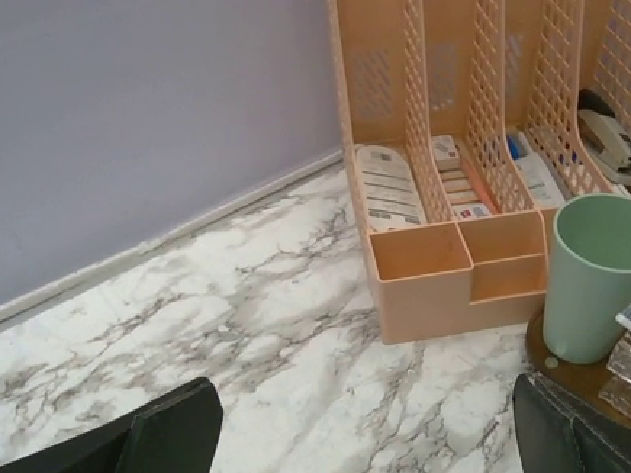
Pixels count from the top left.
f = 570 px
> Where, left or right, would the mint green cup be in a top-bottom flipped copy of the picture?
Right.
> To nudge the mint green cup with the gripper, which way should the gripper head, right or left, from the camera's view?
Right.
